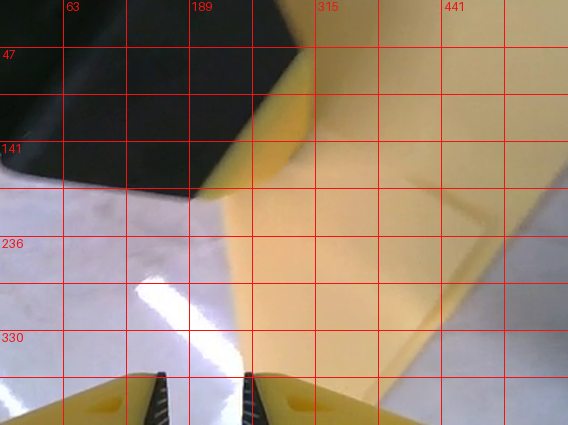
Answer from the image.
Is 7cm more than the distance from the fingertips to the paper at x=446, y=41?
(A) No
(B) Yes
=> A
